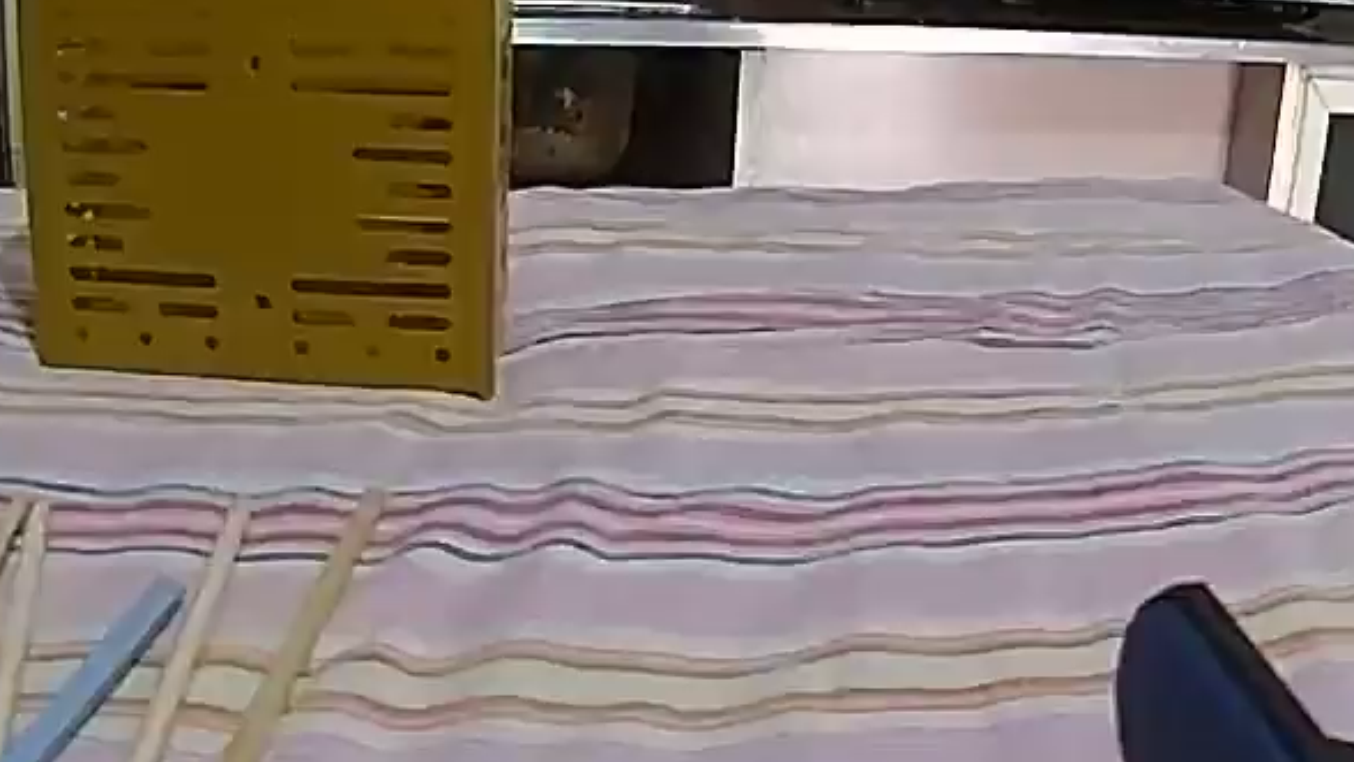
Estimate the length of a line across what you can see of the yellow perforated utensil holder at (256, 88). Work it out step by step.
Actual span ≈ 15.2 cm
Opposite edges: (21, 119), (505, 119)
Span in the image = 505 - 21 = 484 px
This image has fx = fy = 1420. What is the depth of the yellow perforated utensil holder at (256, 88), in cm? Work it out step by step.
Depth = focal length * actual span / span in the image = 1420 * 15.2 / 484 = 44.6 cm
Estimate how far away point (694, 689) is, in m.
0.281
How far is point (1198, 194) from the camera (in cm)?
62.6
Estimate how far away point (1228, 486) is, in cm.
35.3
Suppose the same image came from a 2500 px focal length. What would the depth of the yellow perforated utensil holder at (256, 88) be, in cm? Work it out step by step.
Depth = focal length * actual span / span in the image = 2500 * 15.2 / 484 = 78.5 cm
